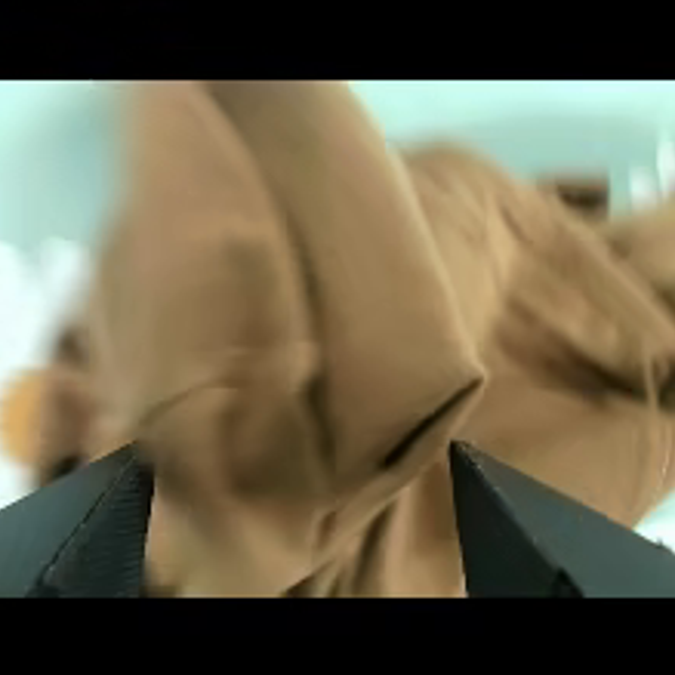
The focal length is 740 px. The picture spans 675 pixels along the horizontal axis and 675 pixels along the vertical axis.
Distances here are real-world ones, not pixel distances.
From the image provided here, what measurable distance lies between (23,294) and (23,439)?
1.89 inches

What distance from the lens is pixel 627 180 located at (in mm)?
343

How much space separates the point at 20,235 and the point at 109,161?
37 mm

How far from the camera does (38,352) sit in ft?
0.781

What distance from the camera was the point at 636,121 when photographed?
340 mm

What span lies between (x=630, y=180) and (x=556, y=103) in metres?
0.056

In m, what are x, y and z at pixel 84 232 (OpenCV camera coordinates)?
(-0.082, -0.034, 0.238)

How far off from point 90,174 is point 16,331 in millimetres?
56

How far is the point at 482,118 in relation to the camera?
30.1cm

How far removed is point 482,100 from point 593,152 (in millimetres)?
64

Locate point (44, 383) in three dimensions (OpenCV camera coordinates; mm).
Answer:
(-96, 15, 240)

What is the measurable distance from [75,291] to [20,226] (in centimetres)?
2.6

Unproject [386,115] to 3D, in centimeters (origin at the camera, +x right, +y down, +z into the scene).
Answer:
(1.9, -8.4, 28.2)

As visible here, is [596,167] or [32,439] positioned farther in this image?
[596,167]

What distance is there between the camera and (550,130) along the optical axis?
0.319 m

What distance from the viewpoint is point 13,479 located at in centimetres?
24.1

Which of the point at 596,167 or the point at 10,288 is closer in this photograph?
the point at 10,288

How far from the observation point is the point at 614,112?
0.333 metres

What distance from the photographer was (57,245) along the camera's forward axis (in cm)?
23.5

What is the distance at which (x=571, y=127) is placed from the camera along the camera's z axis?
1.062ft
